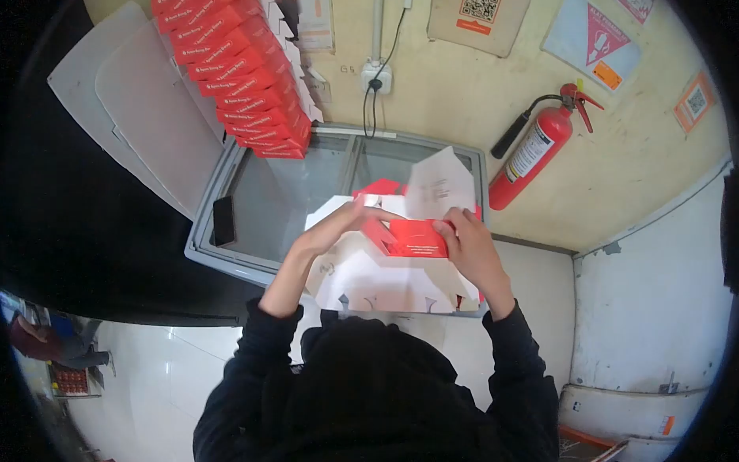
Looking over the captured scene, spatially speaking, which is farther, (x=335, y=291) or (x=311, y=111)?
(x=311, y=111)

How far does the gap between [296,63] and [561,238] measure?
1.633 m

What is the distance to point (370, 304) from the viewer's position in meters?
0.507

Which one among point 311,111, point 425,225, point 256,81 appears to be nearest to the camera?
point 425,225

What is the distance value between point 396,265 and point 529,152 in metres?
0.538

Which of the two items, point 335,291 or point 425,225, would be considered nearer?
point 425,225

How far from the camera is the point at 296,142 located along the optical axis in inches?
26.15

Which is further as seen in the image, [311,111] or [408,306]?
[311,111]

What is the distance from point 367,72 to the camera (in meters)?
0.541

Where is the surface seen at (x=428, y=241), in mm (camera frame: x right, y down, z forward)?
(89, 16, 361)

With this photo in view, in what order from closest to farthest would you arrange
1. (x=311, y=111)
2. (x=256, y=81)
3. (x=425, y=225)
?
1. (x=425, y=225)
2. (x=256, y=81)
3. (x=311, y=111)

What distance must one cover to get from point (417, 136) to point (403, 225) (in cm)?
53.7

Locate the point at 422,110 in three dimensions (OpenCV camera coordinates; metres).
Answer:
(0.166, -0.374, 0.680)

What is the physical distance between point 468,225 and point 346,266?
30.4 cm

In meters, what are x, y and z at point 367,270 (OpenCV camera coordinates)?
(-0.005, 0.088, 0.544)

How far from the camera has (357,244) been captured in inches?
22.32

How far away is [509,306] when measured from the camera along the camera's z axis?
0.988 feet

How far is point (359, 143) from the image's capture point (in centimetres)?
77.0

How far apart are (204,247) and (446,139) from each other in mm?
866

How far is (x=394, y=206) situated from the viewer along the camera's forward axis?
602mm

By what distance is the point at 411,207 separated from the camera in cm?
55.9

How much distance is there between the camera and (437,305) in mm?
507

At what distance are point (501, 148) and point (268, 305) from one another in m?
0.791
